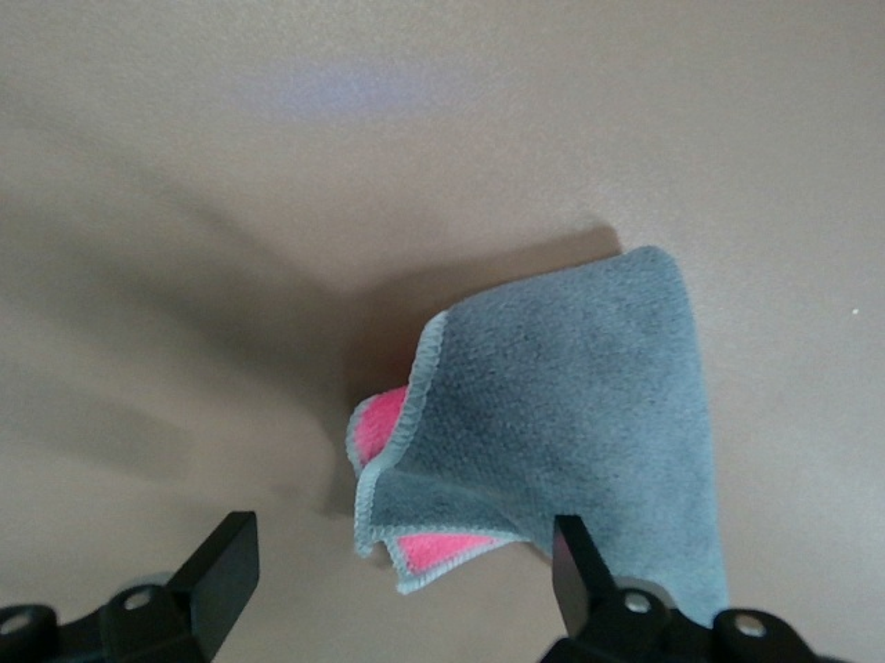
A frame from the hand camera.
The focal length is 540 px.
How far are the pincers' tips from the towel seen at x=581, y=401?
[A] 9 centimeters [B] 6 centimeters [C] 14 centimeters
B

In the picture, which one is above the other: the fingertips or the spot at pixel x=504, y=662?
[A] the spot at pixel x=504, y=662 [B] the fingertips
B

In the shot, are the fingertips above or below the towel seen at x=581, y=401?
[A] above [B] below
B

